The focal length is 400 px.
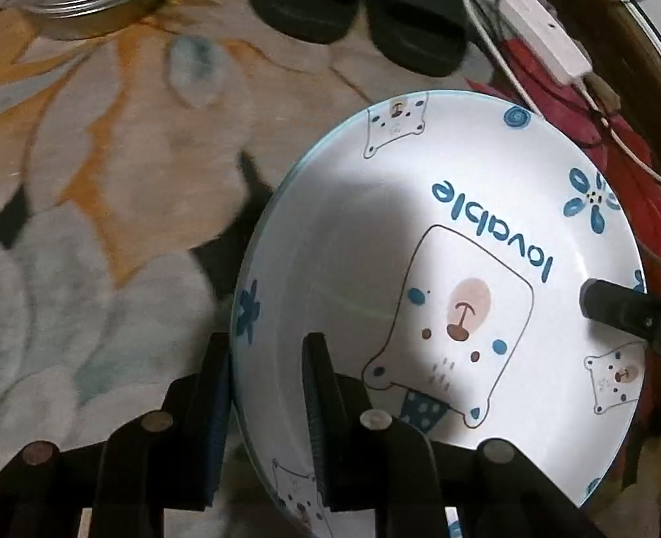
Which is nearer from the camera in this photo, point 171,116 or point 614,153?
point 171,116

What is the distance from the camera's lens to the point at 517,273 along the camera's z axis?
6.59 inches

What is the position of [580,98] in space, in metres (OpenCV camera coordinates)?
(0.316, -0.198, 0.394)

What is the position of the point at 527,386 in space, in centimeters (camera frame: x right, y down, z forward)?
(8.9, 5.2, 16.1)

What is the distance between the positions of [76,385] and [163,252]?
0.09 m

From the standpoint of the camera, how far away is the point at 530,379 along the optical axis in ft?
0.53

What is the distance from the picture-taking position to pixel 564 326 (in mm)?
168

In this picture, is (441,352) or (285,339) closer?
(285,339)

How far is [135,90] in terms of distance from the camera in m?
0.23

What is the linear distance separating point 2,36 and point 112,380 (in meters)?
0.29

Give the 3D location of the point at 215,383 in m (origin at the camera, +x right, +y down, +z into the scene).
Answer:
(-0.027, 0.028, 0.092)

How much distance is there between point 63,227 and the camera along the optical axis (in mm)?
200

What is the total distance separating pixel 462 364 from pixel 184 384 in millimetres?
111

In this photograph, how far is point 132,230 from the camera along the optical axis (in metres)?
0.21

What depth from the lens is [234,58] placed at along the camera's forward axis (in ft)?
0.86

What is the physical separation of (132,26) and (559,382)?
36.0cm

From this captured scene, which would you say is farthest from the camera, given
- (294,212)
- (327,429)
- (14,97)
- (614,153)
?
(614,153)

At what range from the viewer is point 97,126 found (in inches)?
8.61

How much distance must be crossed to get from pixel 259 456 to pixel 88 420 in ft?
0.45

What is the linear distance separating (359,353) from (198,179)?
0.498 ft

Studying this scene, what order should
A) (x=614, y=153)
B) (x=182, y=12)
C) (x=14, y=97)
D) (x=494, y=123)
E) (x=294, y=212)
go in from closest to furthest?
(x=294, y=212), (x=494, y=123), (x=14, y=97), (x=182, y=12), (x=614, y=153)

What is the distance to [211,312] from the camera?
0.22m

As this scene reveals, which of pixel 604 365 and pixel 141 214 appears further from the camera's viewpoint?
pixel 141 214
